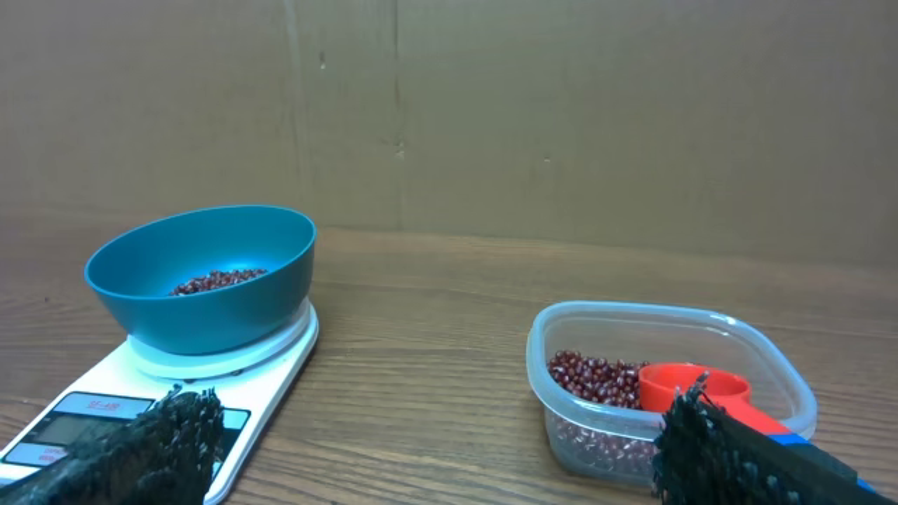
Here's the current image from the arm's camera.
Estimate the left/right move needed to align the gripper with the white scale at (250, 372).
0.149 m left
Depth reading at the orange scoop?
0.311 m
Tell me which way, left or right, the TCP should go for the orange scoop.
right
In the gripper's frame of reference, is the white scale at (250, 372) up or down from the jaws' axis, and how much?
0.155 m down
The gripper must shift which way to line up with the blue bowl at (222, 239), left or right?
left
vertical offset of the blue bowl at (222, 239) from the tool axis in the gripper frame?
0.101 m down
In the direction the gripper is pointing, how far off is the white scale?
0.201 m
